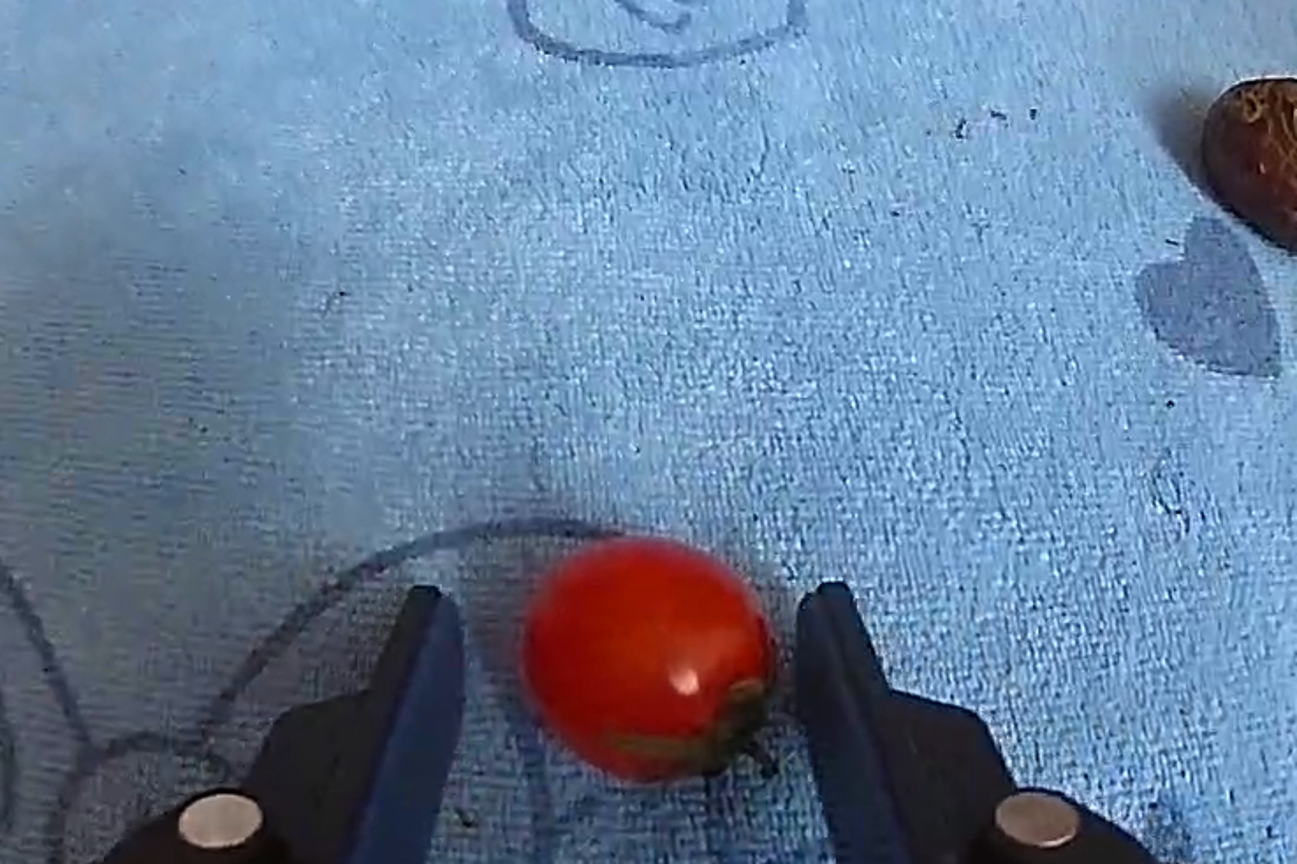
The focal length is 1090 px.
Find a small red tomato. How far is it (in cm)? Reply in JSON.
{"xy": [643, 650], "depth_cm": 10.7}
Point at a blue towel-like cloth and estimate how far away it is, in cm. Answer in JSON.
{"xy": [155, 197], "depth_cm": 16.4}
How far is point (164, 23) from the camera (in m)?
0.190
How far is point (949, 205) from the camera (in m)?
0.177
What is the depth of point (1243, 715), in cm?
12.3
